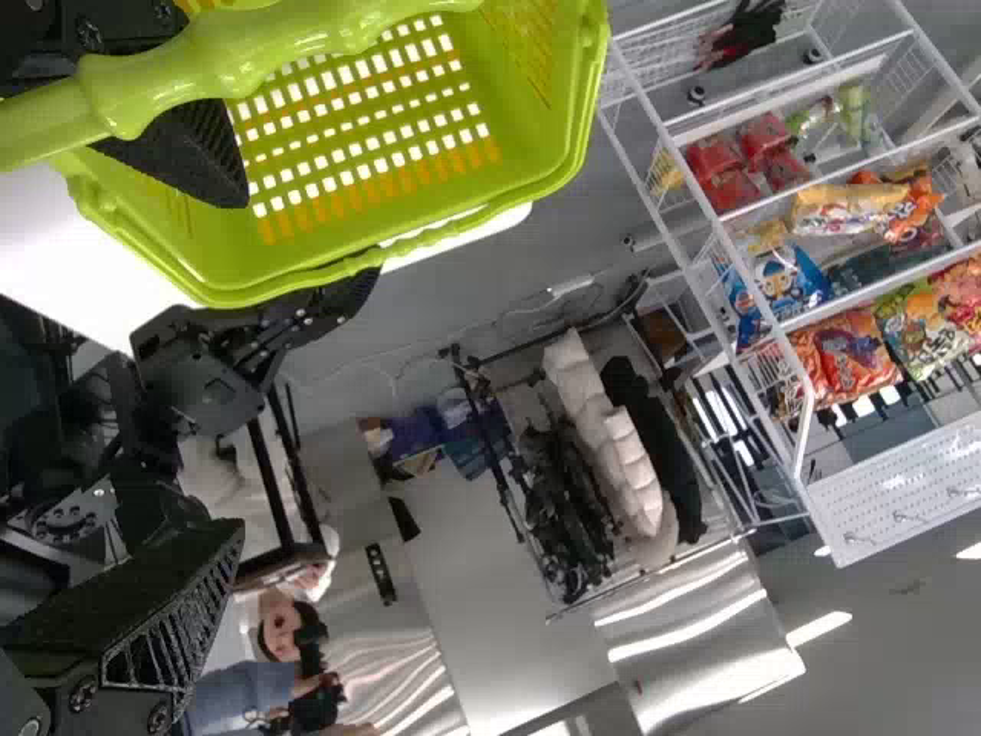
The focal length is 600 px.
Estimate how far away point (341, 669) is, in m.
3.45
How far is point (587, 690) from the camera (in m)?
4.46
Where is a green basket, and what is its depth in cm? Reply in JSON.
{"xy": [423, 134], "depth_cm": 39.8}
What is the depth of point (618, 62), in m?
1.50
